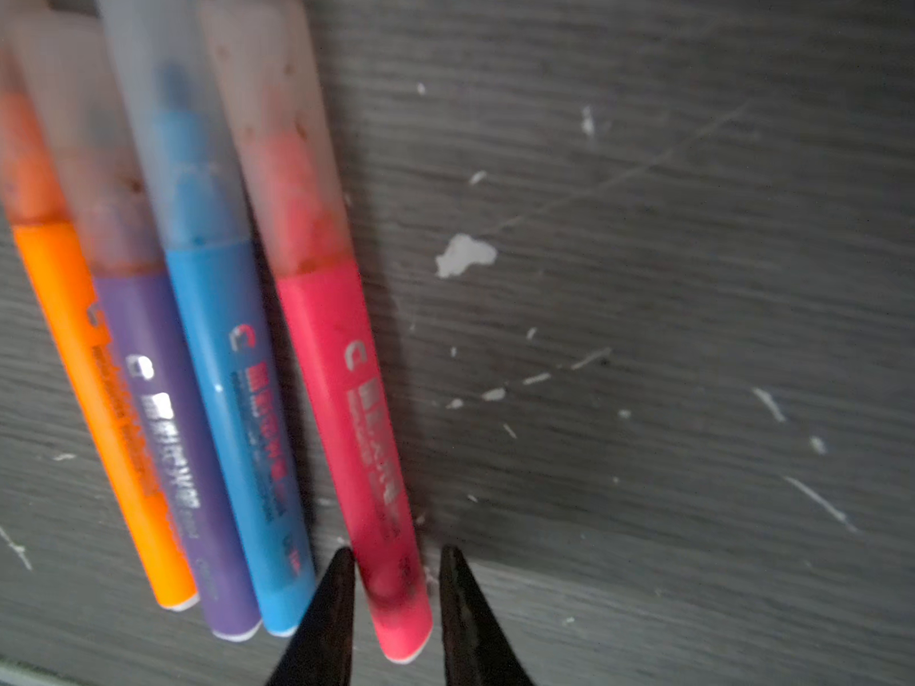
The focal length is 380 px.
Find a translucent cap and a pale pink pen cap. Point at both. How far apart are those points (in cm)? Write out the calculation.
Translucent cap: at (56, 39), depth ≈ 5.8 cm
Pale pink pen cap: at (255, 32), depth ≈ 5.6 cm
Offset in the image plane ≈ 3.1 cm
Depth offset = 5.8 − 5.6 = 0.2 cm
Total distance = √(offset in the image plane² + depth offset²) = √(3.1² + 0.2²) = 3.1 cm
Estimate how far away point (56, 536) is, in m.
0.13
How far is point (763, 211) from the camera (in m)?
0.06
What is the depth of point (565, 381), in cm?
7.8
